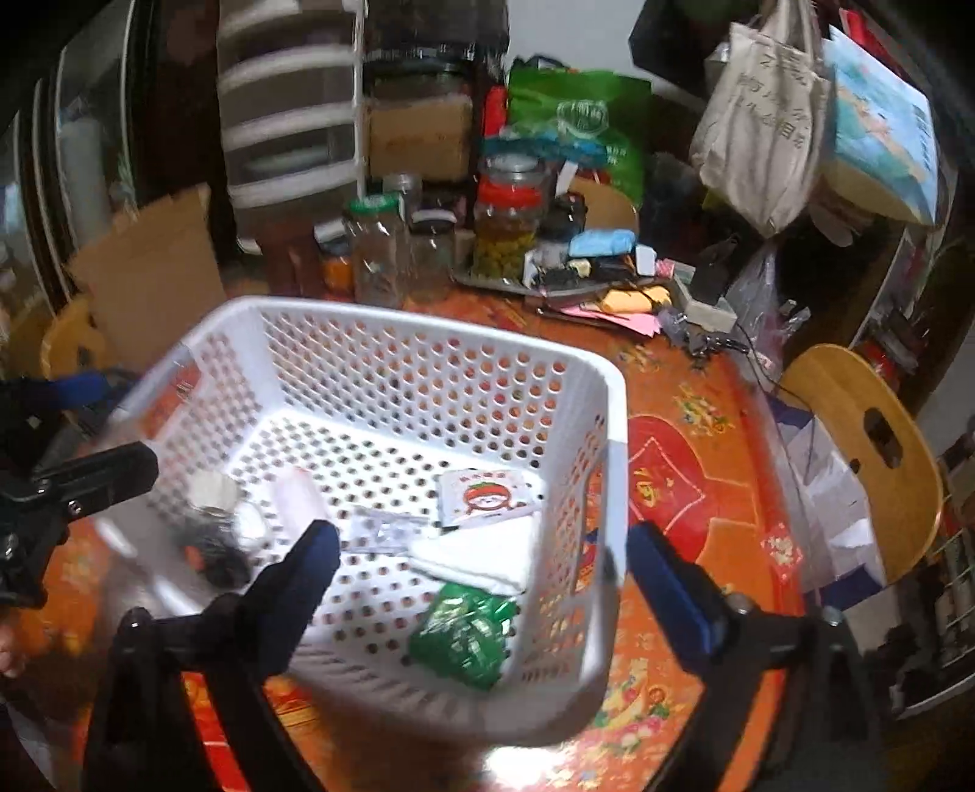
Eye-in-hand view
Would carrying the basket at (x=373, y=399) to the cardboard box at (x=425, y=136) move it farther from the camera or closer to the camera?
Farther
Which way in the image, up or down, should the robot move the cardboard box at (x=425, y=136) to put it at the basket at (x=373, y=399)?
Down
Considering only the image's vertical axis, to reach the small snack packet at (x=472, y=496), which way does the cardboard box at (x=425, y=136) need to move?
Down
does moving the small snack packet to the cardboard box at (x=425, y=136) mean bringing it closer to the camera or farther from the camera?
Farther
